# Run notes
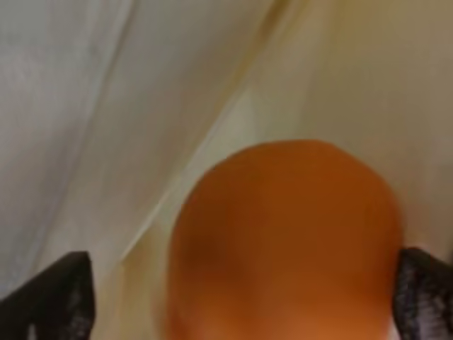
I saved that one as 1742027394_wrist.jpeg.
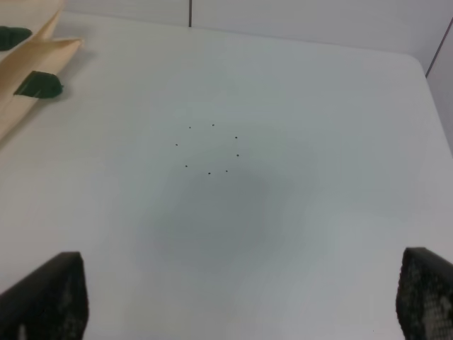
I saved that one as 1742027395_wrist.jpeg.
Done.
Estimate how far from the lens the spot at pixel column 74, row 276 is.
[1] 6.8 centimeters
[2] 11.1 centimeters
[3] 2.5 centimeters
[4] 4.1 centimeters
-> 2
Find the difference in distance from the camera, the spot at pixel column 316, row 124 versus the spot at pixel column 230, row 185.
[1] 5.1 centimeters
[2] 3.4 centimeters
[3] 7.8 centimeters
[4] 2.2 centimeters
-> 3
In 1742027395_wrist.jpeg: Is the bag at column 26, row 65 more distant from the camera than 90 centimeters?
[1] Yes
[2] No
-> 2
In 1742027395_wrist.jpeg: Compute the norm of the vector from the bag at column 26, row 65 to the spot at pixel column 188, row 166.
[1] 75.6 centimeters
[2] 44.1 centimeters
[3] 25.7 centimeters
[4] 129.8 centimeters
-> 3
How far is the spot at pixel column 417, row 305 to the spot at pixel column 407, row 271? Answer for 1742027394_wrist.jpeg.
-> 0.9 centimeters
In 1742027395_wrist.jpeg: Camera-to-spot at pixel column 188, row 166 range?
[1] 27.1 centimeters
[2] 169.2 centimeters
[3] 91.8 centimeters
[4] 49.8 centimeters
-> 4
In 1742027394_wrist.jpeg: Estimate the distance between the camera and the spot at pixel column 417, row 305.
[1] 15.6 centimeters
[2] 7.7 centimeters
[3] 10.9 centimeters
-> 3
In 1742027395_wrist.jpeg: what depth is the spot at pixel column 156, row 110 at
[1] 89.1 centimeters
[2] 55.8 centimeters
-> 2
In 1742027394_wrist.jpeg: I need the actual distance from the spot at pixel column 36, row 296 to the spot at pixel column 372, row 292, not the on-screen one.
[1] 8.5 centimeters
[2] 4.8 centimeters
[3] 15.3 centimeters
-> 1
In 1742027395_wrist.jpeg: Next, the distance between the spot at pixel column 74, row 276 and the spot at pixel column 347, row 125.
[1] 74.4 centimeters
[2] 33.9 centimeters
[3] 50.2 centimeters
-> 3
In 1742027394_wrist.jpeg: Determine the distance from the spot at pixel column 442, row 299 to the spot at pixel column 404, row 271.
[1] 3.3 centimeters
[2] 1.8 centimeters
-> 2
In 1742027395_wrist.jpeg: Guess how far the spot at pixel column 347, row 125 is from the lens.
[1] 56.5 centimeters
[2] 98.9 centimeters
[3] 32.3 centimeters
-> 1
